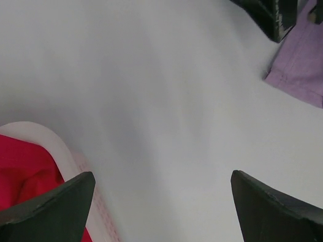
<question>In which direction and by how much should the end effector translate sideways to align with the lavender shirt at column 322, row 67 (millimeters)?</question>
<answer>Right: 167 millimeters.</answer>
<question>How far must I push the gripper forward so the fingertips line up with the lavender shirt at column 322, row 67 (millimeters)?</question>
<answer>141 millimeters.</answer>
